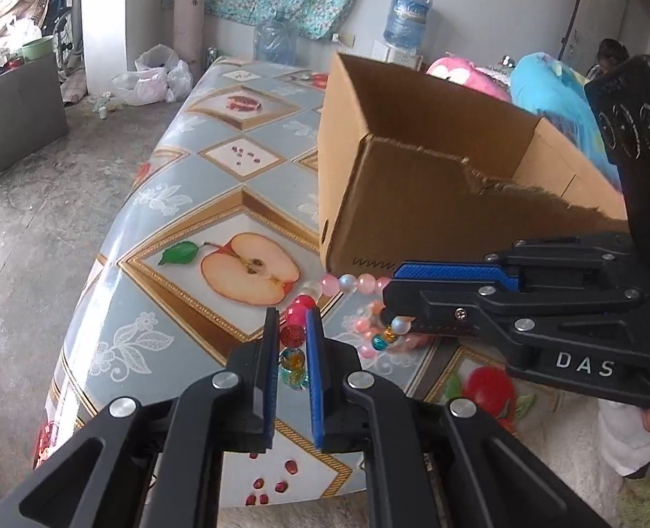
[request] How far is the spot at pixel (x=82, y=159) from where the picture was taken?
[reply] 98.1 centimetres
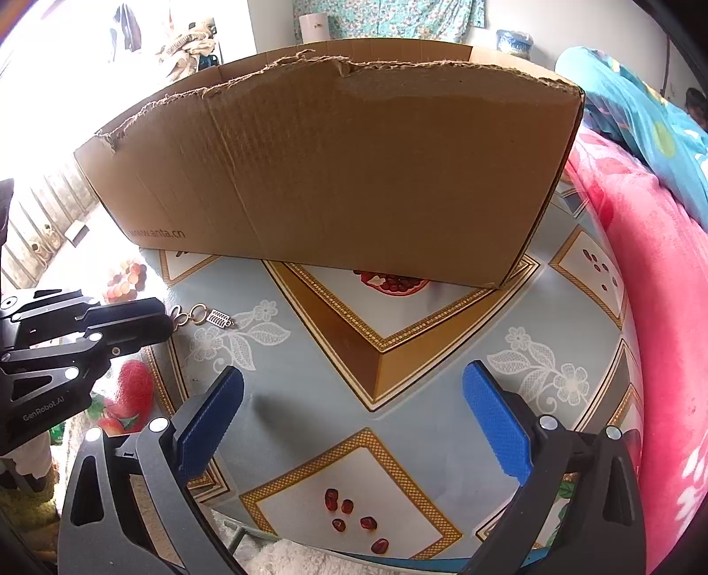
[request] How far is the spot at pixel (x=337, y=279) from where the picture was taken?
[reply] 15.1 centimetres
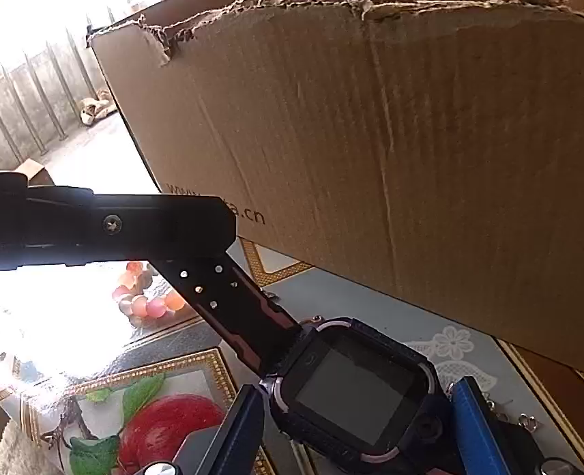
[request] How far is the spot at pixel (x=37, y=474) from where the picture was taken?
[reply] 13.7 centimetres
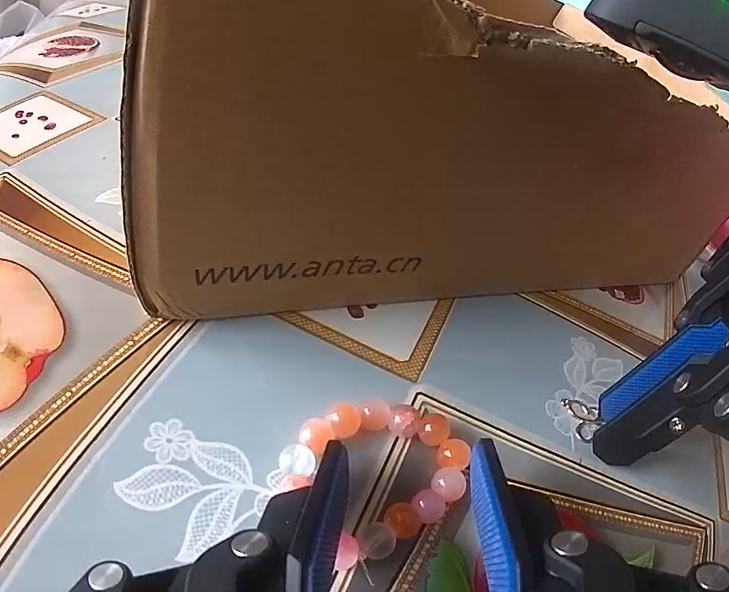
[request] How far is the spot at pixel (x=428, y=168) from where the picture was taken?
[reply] 13.6 centimetres
